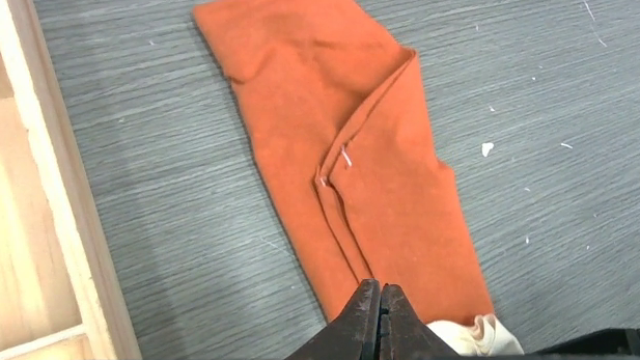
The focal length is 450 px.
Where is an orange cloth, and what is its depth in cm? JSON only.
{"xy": [323, 75], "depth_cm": 24.1}
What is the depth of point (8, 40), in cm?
15.3
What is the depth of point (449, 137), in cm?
27.2
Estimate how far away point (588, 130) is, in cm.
31.4
